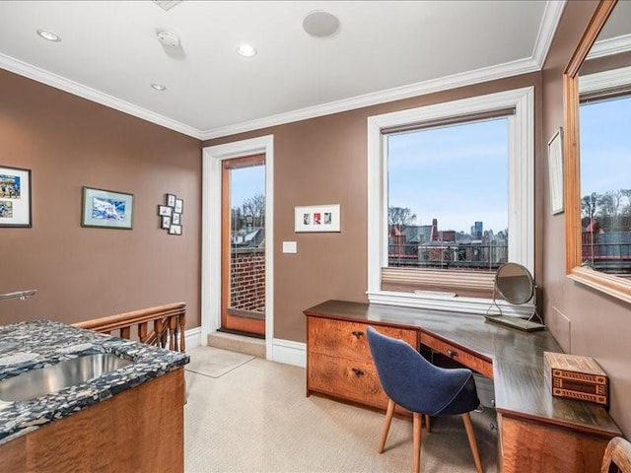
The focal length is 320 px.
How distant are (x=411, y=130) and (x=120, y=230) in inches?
115

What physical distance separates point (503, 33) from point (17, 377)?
300 cm

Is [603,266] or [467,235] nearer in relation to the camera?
[603,266]

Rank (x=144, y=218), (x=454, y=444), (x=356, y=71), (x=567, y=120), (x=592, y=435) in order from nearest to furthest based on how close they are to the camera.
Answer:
1. (x=592, y=435)
2. (x=567, y=120)
3. (x=454, y=444)
4. (x=356, y=71)
5. (x=144, y=218)

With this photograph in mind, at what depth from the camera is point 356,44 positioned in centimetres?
216

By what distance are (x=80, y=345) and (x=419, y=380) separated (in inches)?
62.5

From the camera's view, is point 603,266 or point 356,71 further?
point 356,71

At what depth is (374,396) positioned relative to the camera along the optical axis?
2.34m

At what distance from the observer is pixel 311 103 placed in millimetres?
3098

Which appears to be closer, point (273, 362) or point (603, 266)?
point (603, 266)

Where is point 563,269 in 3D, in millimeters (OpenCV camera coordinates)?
(1310, 174, 1686)

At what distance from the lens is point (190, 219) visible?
3844 millimetres

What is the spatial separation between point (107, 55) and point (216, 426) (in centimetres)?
275

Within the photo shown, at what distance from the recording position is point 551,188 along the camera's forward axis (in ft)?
6.23

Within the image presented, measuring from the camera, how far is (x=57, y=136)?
8.68 feet

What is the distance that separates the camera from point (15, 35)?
2.09m

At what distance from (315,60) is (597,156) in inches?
72.9

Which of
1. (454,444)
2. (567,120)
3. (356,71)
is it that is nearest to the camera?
(567,120)

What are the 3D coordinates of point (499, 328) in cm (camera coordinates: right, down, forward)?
(122, 61, 212)

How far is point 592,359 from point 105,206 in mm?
3584

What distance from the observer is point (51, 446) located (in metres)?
0.81

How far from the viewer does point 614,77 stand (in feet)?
3.57

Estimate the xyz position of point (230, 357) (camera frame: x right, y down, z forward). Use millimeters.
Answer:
(-936, 1326, 3504)
